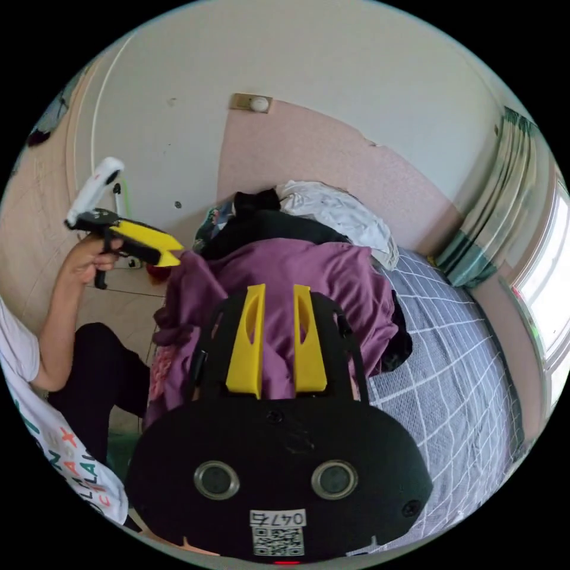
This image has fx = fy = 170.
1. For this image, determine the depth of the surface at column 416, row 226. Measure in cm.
108.1 cm
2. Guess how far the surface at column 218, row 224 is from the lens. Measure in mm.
656 mm
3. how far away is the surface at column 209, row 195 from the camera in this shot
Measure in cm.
82.4 cm
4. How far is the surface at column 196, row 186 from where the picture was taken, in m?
0.769 m
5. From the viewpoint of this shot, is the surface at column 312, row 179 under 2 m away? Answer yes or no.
yes
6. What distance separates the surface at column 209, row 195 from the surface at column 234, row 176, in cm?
18.7 cm
